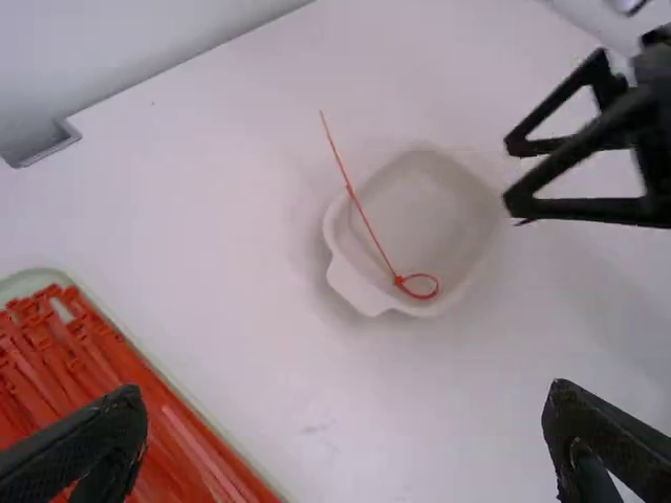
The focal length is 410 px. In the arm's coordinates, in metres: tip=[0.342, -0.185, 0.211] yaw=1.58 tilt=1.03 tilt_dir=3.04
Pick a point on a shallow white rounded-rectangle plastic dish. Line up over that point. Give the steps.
Shallow white rounded-rectangle plastic dish: at (434, 215)
Spot straight below the gripper: (286, 476)
Error right in the picture ≈ 0.141 m
Error up in the picture ≈ 0.251 m
Picture right, in the arm's axes = (cos(yaw), sin(yaw)) = (cos(1.58), sin(1.58)) = (-0.009, 1.000)
Picture up, in the arm's axes = (-sin(yaw), cos(yaw)) = (-1.000, -0.009)
Move = error right × picture right + error up × picture up = 0.141 × (-0.009, 1.000) + 0.251 × (-1.000, -0.009) = (-0.252, 0.139) m
Target = tip + move = (0.342, -0.185) + (-0.252, 0.139) = (0.090, -0.046) m
Distance to move = √((-0.252)² + 0.139²) = 0.288 m
Already lined up (within 0.02 m)? 0.288 ≥ 0.02, so no
